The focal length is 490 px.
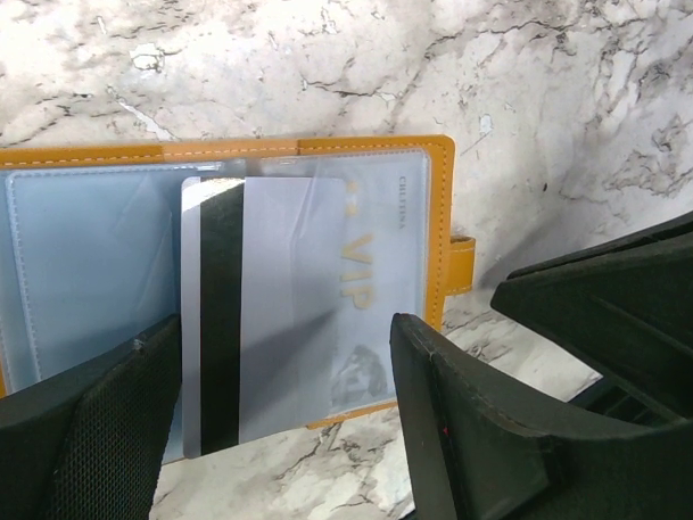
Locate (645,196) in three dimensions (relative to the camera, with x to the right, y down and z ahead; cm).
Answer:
(15.8, -3.4, 27.1)

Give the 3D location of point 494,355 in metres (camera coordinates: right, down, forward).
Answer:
(0.070, 0.045, 0.239)

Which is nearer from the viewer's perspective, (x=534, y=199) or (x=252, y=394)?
(x=252, y=394)

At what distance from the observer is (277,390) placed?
159mm

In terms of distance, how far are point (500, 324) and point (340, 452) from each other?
0.309ft

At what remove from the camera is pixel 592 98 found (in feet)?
0.757

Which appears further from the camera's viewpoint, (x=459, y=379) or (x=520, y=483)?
(x=459, y=379)

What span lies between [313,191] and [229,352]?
5.4cm

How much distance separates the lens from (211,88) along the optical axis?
5.60 inches

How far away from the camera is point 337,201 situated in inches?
6.13

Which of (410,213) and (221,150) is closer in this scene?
(221,150)

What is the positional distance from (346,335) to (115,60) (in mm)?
109

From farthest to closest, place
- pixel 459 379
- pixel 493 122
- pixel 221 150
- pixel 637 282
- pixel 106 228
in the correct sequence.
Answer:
pixel 493 122
pixel 637 282
pixel 221 150
pixel 106 228
pixel 459 379

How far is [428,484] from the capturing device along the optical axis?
0.355 feet

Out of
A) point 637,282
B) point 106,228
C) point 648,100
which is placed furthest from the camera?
point 648,100

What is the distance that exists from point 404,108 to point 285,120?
0.047m

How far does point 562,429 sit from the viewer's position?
0.214 feet

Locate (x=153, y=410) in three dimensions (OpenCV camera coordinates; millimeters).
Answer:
(-46, 36, 113)

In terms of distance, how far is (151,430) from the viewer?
0.112 m

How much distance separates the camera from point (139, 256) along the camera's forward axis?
0.425 ft

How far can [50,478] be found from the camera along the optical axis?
2.64 inches

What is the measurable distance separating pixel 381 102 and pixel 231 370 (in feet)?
0.339

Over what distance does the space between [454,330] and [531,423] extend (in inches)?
5.98
